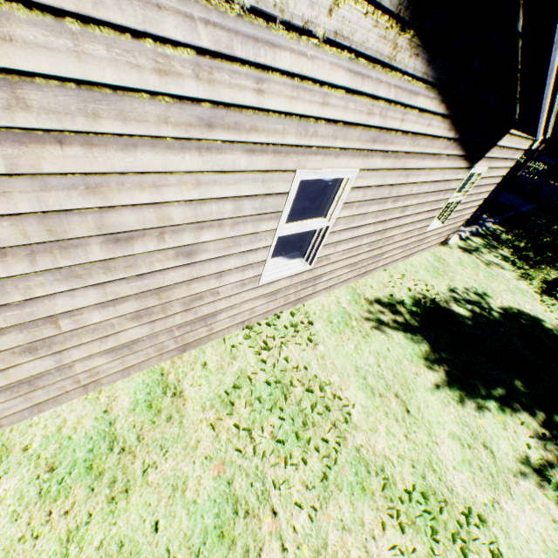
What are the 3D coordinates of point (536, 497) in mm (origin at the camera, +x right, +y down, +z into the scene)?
(3443, 2919, 3729)

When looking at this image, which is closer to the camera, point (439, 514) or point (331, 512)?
point (331, 512)

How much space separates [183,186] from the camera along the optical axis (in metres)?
2.11

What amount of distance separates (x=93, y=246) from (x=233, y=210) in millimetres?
1143

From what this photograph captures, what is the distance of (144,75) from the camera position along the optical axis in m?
1.52

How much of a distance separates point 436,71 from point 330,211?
1801 millimetres

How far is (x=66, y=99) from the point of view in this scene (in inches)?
55.1

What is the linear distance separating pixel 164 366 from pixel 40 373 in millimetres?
1297

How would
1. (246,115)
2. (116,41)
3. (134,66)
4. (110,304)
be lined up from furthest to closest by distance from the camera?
(110,304) > (246,115) > (134,66) > (116,41)

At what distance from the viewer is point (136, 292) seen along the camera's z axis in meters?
2.53

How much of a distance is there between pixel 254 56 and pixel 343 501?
4165 mm

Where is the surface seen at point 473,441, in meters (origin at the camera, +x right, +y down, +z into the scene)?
(2.84, 2.37, 4.07)

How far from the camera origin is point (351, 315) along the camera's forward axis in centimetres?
531

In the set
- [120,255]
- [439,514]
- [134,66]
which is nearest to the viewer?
[134,66]

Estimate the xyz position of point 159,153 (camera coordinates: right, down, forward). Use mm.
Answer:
(-790, -830, 1839)

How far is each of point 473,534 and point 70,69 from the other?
5.41 m

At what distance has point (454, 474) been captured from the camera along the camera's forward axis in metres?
3.63

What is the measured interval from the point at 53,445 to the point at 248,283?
8.31 ft

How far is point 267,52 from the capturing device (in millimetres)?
1825

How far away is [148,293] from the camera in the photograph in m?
2.63

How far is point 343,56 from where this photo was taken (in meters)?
2.19

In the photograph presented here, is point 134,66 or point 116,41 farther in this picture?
point 134,66

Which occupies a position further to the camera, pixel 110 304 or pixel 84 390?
pixel 84 390
